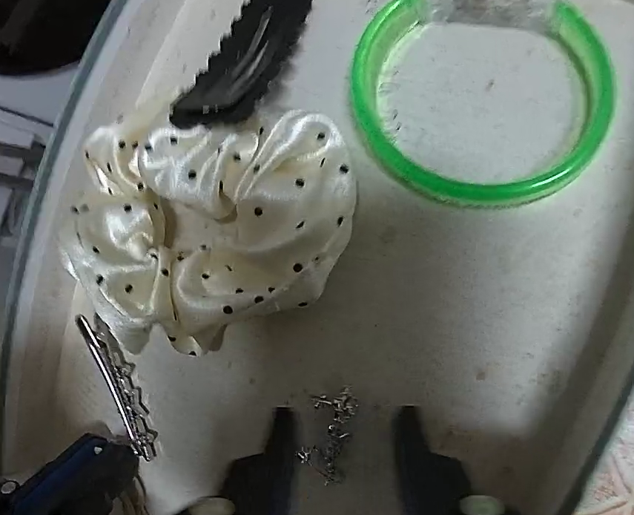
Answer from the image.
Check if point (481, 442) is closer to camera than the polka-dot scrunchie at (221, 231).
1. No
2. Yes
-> 2. Yes
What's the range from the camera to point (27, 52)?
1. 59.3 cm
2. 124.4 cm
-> 1. 59.3 cm
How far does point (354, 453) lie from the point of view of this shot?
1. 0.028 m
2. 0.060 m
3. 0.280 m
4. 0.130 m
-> 4. 0.130 m
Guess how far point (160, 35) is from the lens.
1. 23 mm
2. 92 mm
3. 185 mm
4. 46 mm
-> 3. 185 mm
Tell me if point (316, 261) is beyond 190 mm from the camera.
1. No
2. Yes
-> 1. No
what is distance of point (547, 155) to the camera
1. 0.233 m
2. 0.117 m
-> 2. 0.117 m
